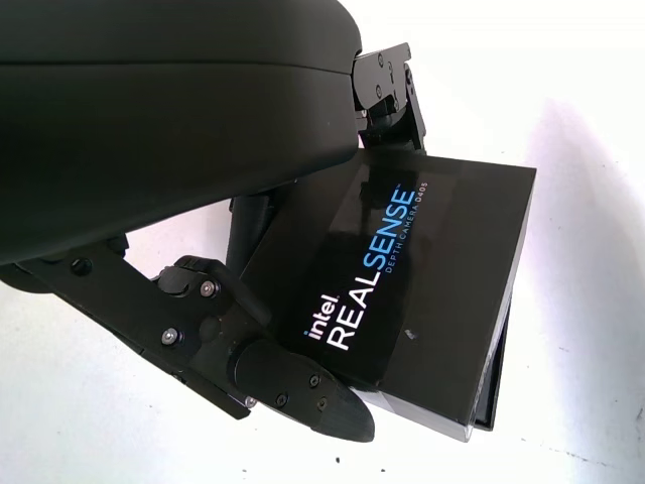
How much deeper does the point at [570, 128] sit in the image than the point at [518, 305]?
around 50 millimeters
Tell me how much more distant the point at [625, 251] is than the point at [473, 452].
around 44 millimeters
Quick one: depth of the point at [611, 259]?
around 249 millimeters
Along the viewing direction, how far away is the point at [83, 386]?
around 223 millimeters
